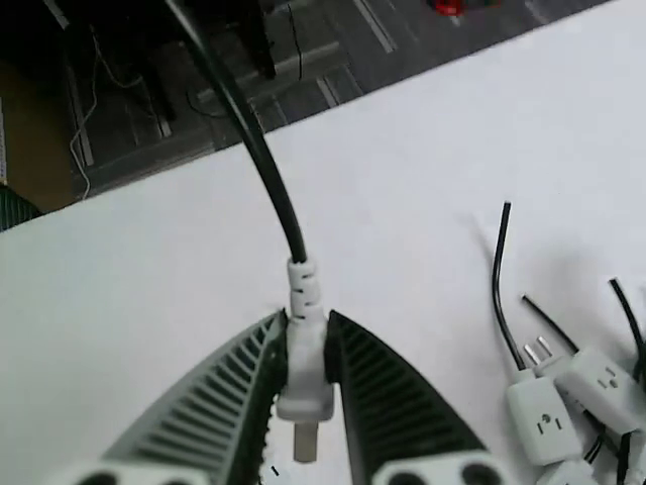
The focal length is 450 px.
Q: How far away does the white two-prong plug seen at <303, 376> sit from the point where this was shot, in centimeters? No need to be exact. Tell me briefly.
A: Measured from the camera, the white two-prong plug seen at <303, 376> is 12 cm away.
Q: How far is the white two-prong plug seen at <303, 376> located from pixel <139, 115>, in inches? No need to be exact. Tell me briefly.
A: The Euclidean distance from the white two-prong plug seen at <303, 376> to pixel <139, 115> measures 57 in.
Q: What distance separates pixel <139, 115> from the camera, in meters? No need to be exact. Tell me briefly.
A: The distance between the lens and pixel <139, 115> is 1.40 m.
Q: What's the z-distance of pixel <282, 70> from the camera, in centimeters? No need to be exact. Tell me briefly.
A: Pixel <282, 70> has a depth from the camera of 141 cm.
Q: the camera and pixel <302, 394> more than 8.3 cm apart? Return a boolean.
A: true
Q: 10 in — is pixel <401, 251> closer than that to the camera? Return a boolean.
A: false
